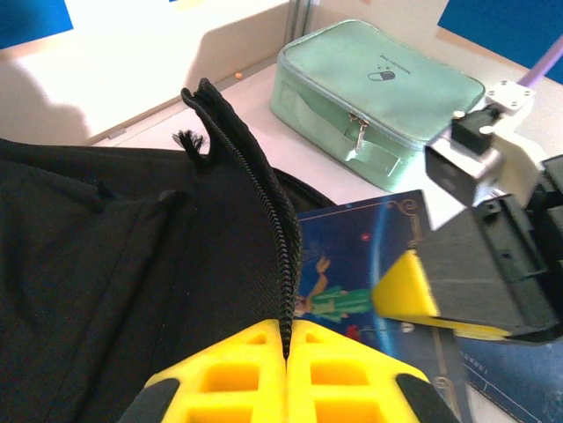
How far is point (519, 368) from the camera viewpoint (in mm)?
333

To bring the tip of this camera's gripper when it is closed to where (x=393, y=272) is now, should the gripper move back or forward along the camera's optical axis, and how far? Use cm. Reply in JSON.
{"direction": "forward", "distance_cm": 8.4}

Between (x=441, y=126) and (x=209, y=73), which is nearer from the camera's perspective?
(x=441, y=126)

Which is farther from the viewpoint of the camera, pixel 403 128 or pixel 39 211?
pixel 403 128

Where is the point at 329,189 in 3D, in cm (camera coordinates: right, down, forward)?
(6.1, -2.5, 45.2)

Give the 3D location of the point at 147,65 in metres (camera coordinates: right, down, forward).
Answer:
(-0.182, -0.194, 0.463)

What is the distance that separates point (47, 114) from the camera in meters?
0.396

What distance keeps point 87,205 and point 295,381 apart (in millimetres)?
294

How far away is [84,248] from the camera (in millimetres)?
278

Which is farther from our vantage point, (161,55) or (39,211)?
(161,55)

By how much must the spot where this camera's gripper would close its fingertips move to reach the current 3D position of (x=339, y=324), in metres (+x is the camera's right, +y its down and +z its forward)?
(0.029, 0.028, 0.096)

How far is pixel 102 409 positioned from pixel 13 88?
0.328 metres

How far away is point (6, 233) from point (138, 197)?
102mm

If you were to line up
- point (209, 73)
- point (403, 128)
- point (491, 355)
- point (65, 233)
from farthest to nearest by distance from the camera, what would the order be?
point (209, 73) → point (403, 128) → point (491, 355) → point (65, 233)

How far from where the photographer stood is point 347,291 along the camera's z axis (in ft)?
0.650

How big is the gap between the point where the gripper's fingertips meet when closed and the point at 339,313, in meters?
0.106

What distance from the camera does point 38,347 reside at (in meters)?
0.235

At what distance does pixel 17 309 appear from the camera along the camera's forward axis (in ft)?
0.804

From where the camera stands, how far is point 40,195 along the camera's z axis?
0.953 ft

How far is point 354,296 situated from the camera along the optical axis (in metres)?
0.195

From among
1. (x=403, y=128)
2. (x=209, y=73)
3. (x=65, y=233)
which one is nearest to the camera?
(x=65, y=233)

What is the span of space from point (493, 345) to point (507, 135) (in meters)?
0.254

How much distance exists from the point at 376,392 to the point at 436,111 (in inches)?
17.65

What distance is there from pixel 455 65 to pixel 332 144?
260 millimetres

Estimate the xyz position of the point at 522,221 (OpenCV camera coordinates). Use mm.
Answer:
(112, 6, 160)

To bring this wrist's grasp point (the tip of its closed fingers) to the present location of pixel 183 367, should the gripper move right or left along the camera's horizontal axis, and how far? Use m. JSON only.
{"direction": "left", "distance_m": 0.021}

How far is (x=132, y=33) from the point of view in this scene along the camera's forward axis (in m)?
0.421
